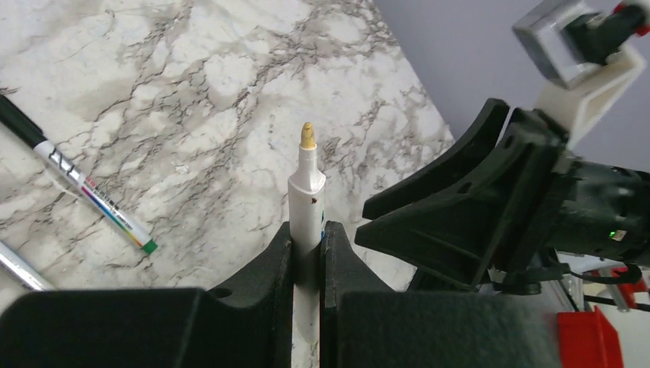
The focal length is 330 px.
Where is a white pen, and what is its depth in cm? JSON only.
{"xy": [307, 178], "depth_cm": 10.5}
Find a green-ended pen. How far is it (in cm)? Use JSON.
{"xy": [14, 119], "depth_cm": 20.9}
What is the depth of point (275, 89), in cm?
37.9
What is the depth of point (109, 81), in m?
0.262
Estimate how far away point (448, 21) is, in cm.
59.3
